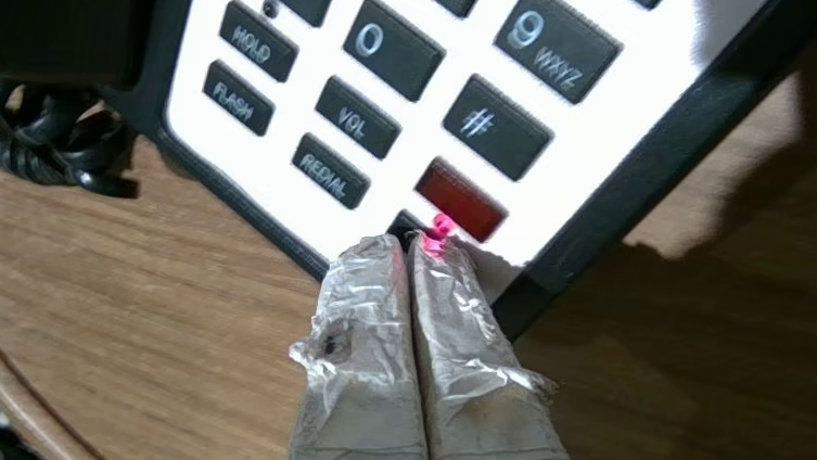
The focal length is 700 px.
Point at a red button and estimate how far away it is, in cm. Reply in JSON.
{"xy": [460, 202], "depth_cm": 10.7}
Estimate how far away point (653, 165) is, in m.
0.094
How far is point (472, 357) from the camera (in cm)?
9.5
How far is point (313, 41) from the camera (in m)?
0.106
